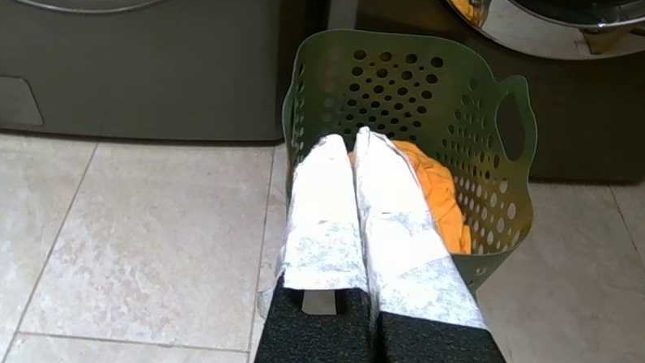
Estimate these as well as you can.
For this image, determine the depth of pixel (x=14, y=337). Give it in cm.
74
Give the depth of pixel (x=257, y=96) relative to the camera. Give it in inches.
37
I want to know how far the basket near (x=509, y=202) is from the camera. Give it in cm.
63
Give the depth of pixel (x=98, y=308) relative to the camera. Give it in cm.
78
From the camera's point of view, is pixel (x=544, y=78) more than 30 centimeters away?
Yep.
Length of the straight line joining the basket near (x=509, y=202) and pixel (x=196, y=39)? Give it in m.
0.53
